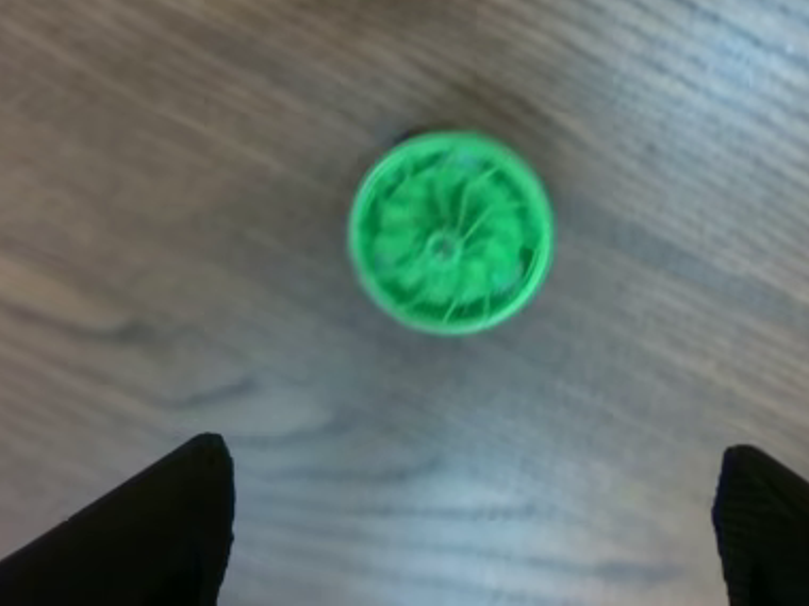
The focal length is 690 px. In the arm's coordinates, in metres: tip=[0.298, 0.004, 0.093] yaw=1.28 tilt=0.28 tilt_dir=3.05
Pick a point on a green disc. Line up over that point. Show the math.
Green disc: pixel (450, 220)
Going straight down, the gripper lands at: (494, 305)
Error right in the picture ≈ -0.010 m
Error up in the picture ≈ 0.021 m
Picture right, in the arm's axes = (cos(yaw), sin(yaw)) = (cos(1.28), sin(1.28)) = (0.287, 0.958)
Picture up, in the arm's axes = (-sin(yaw), cos(yaw)) = (-0.958, 0.287)
Move = error right × picture right + error up × picture up = -0.010 × (0.287, 0.958) + 0.021 × (-0.958, 0.287) = (-0.023, -0.004) m
New position = tip + move = (0.298, 0.004) + (-0.023, -0.004) = (0.275, 0.000) m
Length of the move = √((-0.023)² + (-0.004)²) = 0.023 m
Lined up to begin with (within 0.02 m)? 0.023 ≥ 0.02, so no
